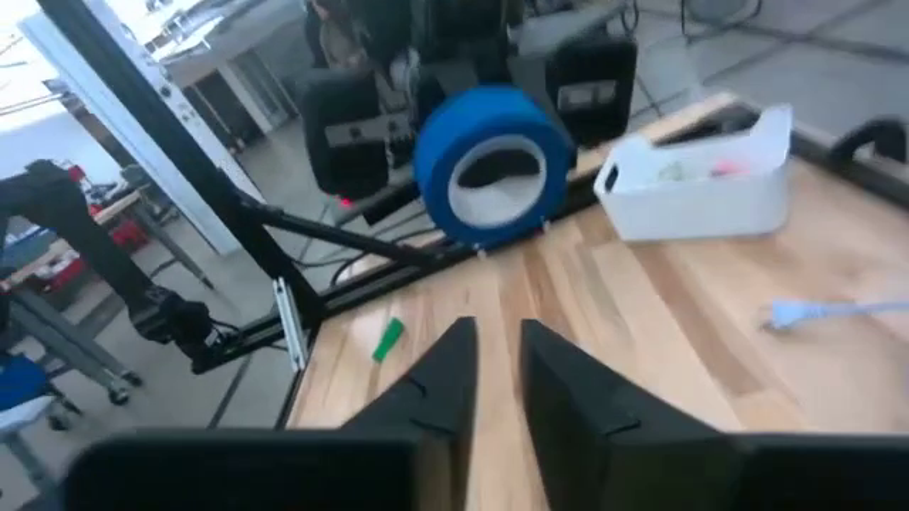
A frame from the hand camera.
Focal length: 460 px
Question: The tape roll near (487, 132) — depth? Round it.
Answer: The camera is 17 centimetres from the tape roll near (487, 132).

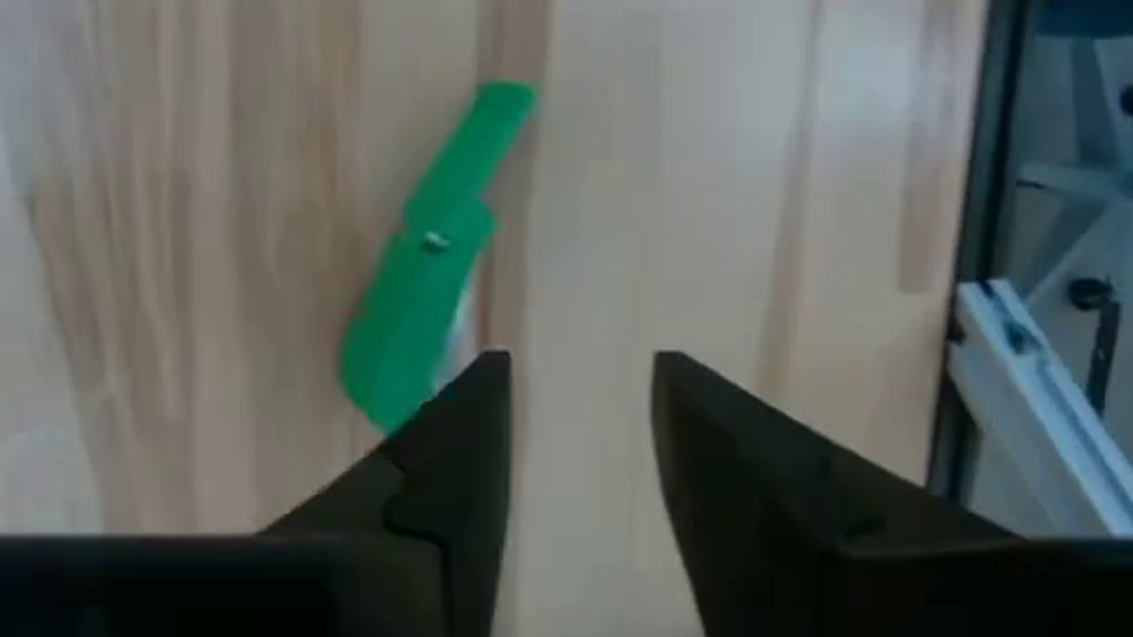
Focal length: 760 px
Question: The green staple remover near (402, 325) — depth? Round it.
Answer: The camera is 15 centimetres from the green staple remover near (402, 325).

